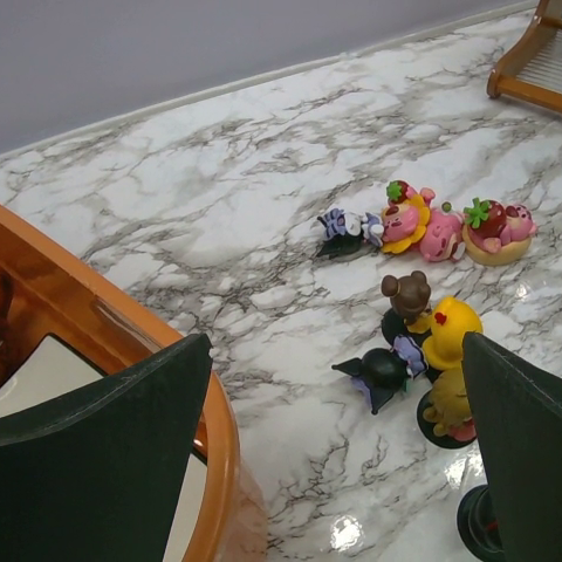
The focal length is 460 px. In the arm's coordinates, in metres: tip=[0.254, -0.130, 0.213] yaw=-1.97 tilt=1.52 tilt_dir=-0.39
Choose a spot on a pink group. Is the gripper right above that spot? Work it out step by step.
Pink group: pixel (441, 228)
Going straight down, the gripper lands at: (360, 493)
Gap right in the image ≈ 0.073 m
Gap up in the image ≈ 0.201 m
Image right, in the arm's axes = (cos(yaw), sin(yaw)) = (cos(-1.97), sin(-1.97)) = (-0.389, -0.921)
Image up, in the arm's axes = (-sin(yaw), cos(yaw)) = (0.921, -0.389)
Move = gap right × image right + gap up × image up = 0.073 × (-0.389, -0.921) + 0.201 × (0.921, -0.389) = (0.157, -0.145) m
New position = tip + move = (0.254, -0.130) + (0.157, -0.145) = (0.411, -0.275) m
Length of the move = √(0.157² + (-0.145)²) = 0.214 m
Lined up (within 0.02 m)? 0.214 ≥ 0.02, so no
